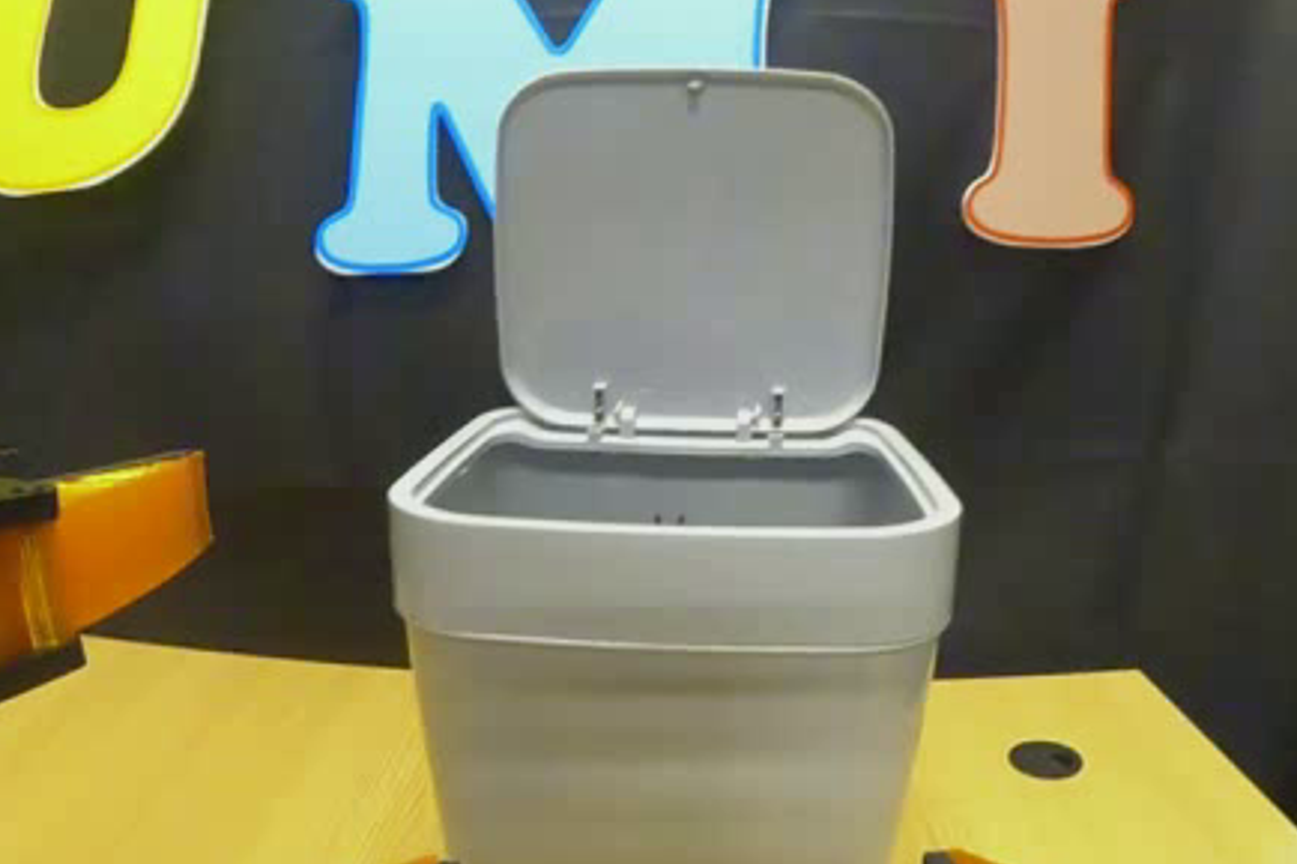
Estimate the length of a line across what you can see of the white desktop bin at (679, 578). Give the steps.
Actual size ≈ 17.8 cm
Opposite edges: (392, 551), (954, 551)
Size in pixels = 954 - 392 = 562 px
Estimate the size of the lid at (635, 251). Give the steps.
Actual size ≈ 18.3 cm
Opposite edges: (497, 251), (889, 251)
Size in pixels = 889 - 497 = 392 px
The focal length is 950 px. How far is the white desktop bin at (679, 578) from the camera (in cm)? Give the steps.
Distance = focal length × actual size / size in pixels = 950 × 17.8 / 562 = 30.1 cm
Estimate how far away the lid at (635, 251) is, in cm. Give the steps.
Distance = focal length × actual size / size in pixels = 950 × 18.3 / 392 = 44.3 cm
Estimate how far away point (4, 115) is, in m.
0.549
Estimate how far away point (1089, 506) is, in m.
0.718
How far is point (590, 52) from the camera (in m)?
0.579
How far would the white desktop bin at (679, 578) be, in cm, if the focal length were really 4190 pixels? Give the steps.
Distance = focal length × actual size / size in pixels = 4190 × 17.8 / 562 = 132.7 cm
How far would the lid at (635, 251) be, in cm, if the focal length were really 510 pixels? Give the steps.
Distance = focal length × actual size / size in pixels = 510 × 18.3 / 392 = 23.8 cm
